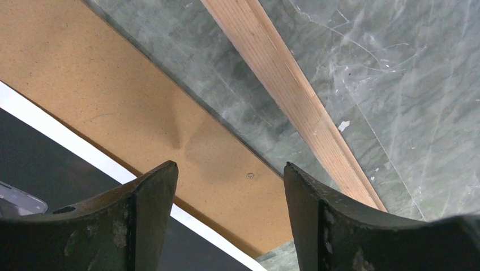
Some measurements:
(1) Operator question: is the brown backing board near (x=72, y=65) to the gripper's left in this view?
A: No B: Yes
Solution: B
